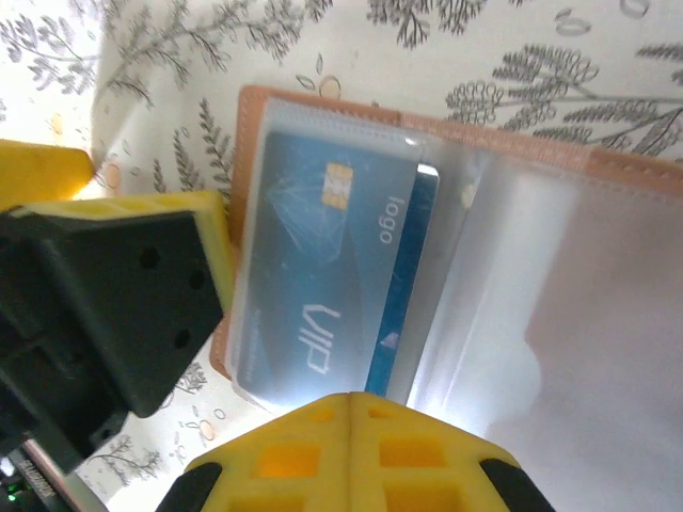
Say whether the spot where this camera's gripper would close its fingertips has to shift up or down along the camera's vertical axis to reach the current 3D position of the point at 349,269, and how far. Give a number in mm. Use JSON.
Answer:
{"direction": "up", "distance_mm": 32}

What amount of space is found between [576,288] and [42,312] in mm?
116

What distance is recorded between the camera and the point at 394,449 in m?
0.071

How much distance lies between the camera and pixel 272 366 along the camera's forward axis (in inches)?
5.23

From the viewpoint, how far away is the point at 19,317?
3.35 inches

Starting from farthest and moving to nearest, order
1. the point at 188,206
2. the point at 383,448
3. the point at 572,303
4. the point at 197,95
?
the point at 197,95 > the point at 188,206 > the point at 572,303 > the point at 383,448

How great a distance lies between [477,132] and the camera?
98 mm

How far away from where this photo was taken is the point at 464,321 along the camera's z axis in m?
0.100

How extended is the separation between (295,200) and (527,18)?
7.1 centimetres

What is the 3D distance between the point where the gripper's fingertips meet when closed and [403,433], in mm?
24

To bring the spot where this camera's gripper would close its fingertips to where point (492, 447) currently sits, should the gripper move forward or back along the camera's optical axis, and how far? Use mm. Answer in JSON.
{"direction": "back", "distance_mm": 27}

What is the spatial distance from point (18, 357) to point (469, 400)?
10.3 cm

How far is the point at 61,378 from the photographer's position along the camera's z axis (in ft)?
0.317

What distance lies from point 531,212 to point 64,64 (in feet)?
0.747

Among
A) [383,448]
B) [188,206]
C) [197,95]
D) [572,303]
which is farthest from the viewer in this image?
[197,95]

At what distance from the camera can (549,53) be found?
0.288 feet

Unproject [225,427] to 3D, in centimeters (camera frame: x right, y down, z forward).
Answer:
(-4.8, 7.0, 16.8)

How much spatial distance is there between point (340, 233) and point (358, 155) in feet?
0.068

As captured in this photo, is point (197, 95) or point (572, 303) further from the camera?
point (197, 95)

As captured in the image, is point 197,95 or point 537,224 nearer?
point 537,224

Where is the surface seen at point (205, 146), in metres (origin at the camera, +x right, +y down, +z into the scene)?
(-0.051, -0.040, 0.153)

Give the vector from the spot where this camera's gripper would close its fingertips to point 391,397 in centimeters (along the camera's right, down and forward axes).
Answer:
(1.1, 0.2, 1.7)

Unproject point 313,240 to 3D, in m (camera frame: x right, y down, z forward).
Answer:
(-0.009, -0.004, 0.117)

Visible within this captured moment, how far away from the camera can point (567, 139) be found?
88 millimetres

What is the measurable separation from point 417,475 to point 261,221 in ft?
0.285

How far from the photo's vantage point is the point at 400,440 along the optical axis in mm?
70

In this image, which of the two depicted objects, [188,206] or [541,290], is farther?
[188,206]
